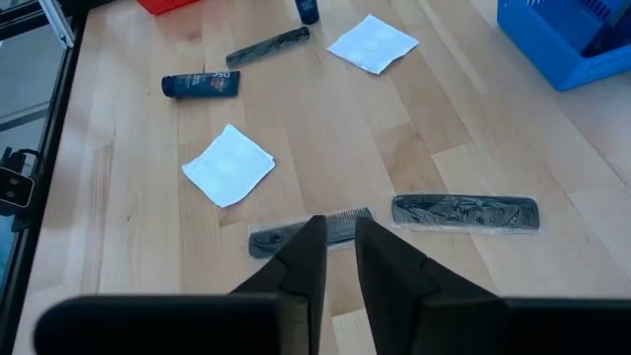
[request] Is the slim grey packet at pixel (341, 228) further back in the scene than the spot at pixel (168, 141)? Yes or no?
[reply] No
